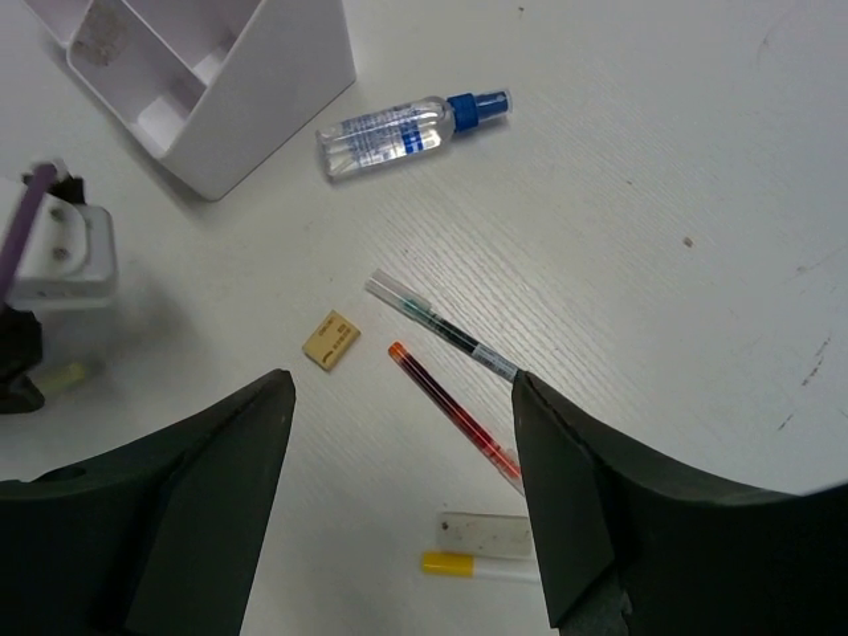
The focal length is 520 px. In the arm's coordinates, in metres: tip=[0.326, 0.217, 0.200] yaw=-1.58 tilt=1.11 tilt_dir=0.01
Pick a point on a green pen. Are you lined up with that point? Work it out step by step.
Green pen: at (437, 322)
Going straight down, the gripper lands at: (427, 414)
Offset right in the picture ≈ 0.007 m
Offset up in the picture ≈ 0.058 m
Picture right, in the arm's axes = (cos(yaw), sin(yaw)) = (cos(-1.58), sin(-1.58)) = (-0.009, -1.000)
Picture up, in the arm's axes = (-sin(yaw), cos(yaw)) = (1.000, -0.009)
Move = offset right * picture right + offset up * picture up = 0.007 * (-0.009, -1.000) + 0.058 * (1.000, -0.009) = (0.058, -0.008) m
New position = tip + move = (0.326, 0.217) + (0.058, -0.008) = (0.384, 0.209) m
Distance to move = sqrt(0.058^2 + (-0.008)^2) = 0.059 m
Lined up (within 0.02 m)? 0.059 >= 0.02, so no
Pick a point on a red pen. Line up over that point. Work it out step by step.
Red pen: at (451, 411)
Going straight down, the gripper lands at: (427, 414)
Offset right in the picture ≈ 0.015 m
Offset up in the picture ≈ 0.002 m
Picture right, in the arm's axes = (cos(yaw), sin(yaw)) = (cos(-1.58), sin(-1.58)) = (-0.009, -1.000)
Picture up, in the arm's axes = (-sin(yaw), cos(yaw)) = (1.000, -0.009)
Move = offset right * picture right + offset up * picture up = 0.015 * (-0.009, -1.000) + 0.002 * (1.000, -0.009) = (0.002, -0.015) m
New position = tip + move = (0.326, 0.217) + (0.002, -0.015) = (0.328, 0.202) m
Distance to move = sqrt(0.002^2 + (-0.015)^2) = 0.015 m
Lined up before the move (within 0.02 m)? 0.015 < 0.02, so yes
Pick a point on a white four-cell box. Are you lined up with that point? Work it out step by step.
White four-cell box: at (282, 82)
Going straight down, the gripper lands at: (427, 414)
Offset right in the picture ≈ -0.087 m
Offset up in the picture ≈ 0.198 m
Picture right, in the arm's axes = (cos(yaw), sin(yaw)) = (cos(-1.58), sin(-1.58)) = (-0.009, -1.000)
Picture up, in the arm's axes = (-sin(yaw), cos(yaw)) = (1.000, -0.009)
Move = offset right * picture right + offset up * picture up = -0.087 * (-0.009, -1.000) + 0.198 * (1.000, -0.009) = (0.199, 0.085) m
New position = tip + move = (0.326, 0.217) + (0.199, 0.085) = (0.525, 0.302) m
Distance to move = sqrt(0.199^2 + 0.085^2) = 0.216 m
Lined up (within 0.02 m)? 0.216 >= 0.02, so no
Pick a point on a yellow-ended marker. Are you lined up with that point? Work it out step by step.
Yellow-ended marker: at (484, 566)
Going straight down, the gripper lands at: (427, 414)
Offset right in the picture ≈ 0.035 m
Offset up in the picture ≈ -0.090 m
Picture right, in the arm's axes = (cos(yaw), sin(yaw)) = (cos(-1.58), sin(-1.58)) = (-0.009, -1.000)
Picture up, in the arm's axes = (-sin(yaw), cos(yaw)) = (1.000, -0.009)
Move = offset right * picture right + offset up * picture up = 0.035 * (-0.009, -1.000) + (-0.090) * (1.000, -0.009) = (-0.090, -0.034) m
New position = tip + move = (0.326, 0.217) + (-0.090, -0.034) = (0.236, 0.183) m
Distance to move = sqrt((-0.090)^2 + (-0.034)^2) = 0.096 m
Lined up (within 0.02 m)? 0.096 >= 0.02, so no
